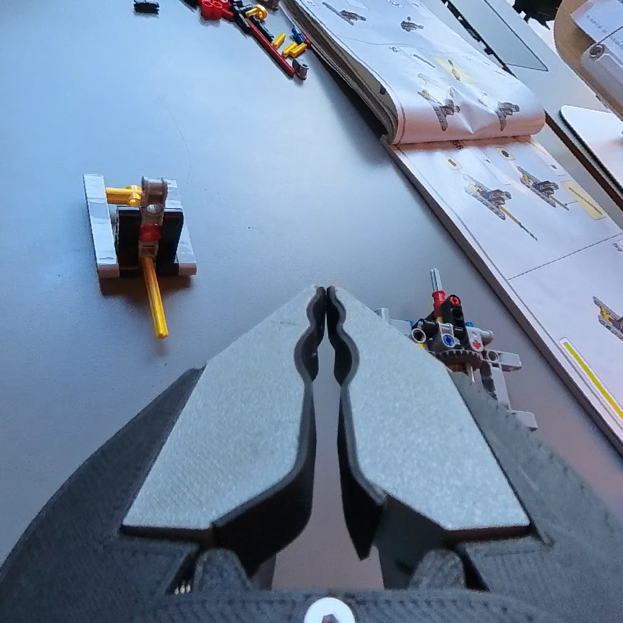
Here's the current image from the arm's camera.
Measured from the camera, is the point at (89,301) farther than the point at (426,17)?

No

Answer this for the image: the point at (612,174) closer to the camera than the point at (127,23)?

No

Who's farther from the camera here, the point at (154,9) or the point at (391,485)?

point at (154,9)

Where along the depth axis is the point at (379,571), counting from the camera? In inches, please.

6.3

